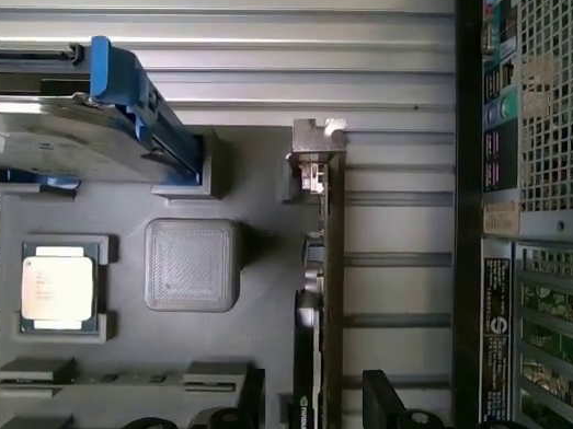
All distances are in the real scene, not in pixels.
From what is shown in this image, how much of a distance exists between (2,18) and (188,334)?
242mm

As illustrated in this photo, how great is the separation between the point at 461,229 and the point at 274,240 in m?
0.12

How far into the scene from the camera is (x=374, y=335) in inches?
10.86

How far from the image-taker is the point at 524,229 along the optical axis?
0.22 meters

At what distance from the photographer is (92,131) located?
0.469 feet

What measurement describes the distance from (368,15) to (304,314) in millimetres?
201

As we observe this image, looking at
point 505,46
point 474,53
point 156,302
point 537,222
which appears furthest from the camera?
point 474,53

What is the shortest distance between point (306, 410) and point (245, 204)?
4.96 inches

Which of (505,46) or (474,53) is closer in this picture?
(505,46)

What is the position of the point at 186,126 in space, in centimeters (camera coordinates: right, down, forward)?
(-6.3, -5.6, 27.1)

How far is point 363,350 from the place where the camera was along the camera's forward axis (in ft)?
0.90

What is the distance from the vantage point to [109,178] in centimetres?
25.4

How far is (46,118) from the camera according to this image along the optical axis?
0.13 metres

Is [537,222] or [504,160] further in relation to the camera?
[504,160]

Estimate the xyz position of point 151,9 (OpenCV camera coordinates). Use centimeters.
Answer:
(-8.9, -13.5, 28.2)

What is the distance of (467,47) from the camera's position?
266 mm

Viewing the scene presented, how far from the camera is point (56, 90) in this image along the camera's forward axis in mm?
121

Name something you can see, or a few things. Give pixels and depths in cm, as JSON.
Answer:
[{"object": "gpu", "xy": [317, 266], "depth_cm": 19.9}]
